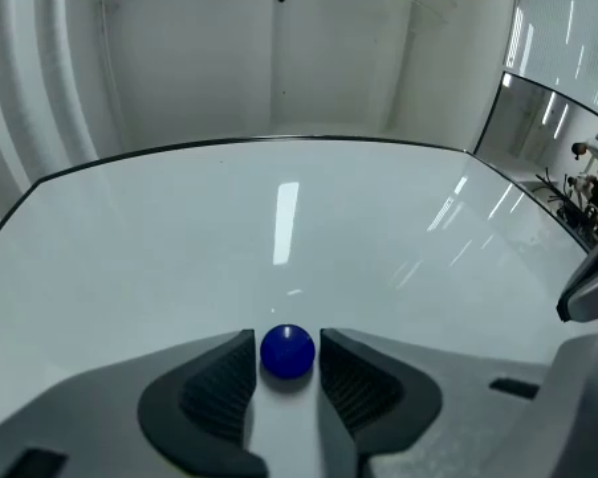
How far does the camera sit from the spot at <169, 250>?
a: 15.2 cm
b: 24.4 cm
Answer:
a
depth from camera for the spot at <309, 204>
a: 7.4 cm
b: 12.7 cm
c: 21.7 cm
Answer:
c
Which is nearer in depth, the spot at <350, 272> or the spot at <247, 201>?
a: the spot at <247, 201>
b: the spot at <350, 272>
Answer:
b
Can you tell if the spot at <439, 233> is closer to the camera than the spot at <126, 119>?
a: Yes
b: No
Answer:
a
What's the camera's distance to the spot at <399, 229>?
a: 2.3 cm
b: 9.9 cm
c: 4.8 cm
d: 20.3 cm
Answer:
d
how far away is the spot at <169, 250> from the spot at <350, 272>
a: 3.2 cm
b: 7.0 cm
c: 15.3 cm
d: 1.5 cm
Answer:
c
